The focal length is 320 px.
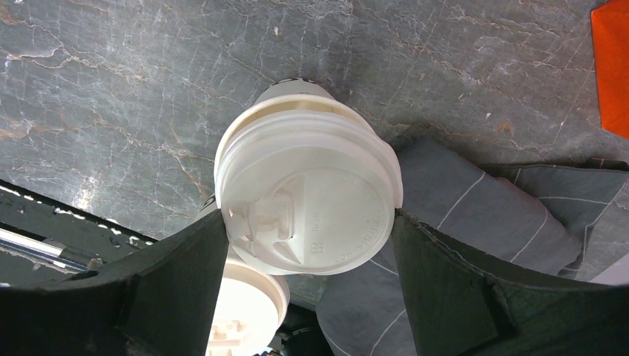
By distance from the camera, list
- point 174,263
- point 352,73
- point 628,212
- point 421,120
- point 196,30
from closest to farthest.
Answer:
point 174,263 < point 196,30 < point 352,73 < point 421,120 < point 628,212

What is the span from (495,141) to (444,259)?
245 mm

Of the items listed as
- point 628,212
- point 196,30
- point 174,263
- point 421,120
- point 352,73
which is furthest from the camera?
point 628,212

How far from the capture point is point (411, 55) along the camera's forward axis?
24.7 cm

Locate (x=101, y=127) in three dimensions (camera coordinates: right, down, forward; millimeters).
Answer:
(-169, -41, 255)

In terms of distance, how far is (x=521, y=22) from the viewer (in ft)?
0.792

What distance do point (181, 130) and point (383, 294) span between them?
232 millimetres

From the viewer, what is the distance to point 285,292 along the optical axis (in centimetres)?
20.8

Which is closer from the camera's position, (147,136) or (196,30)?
(196,30)

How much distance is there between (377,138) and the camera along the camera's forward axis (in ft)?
0.445

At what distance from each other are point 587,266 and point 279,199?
0.431 metres

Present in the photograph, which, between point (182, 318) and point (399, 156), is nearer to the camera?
point (182, 318)

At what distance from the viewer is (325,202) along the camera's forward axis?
13.7cm

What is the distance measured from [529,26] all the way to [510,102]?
0.195 ft

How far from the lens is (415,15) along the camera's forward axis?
0.233 m

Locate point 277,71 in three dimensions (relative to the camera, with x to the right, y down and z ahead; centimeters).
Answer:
(-2.7, -8.2, 24.5)

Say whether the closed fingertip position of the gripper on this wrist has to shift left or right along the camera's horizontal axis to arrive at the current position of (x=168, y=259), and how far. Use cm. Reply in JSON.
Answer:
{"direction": "left", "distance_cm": 3.7}

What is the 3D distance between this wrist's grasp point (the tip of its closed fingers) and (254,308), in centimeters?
8.5

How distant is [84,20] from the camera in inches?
8.60

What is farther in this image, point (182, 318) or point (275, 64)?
point (275, 64)

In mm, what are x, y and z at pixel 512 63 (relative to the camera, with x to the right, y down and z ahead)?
(161, -93, 256)

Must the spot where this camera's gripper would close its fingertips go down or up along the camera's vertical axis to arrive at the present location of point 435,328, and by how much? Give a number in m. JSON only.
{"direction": "down", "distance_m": 0.028}

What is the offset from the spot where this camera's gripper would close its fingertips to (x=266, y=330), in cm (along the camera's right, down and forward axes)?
(-2.9, 8.2, 5.9)

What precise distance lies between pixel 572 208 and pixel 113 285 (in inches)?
15.82

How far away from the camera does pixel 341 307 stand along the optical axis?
0.311 metres

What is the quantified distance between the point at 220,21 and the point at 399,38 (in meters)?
0.131

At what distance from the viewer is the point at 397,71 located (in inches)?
9.92
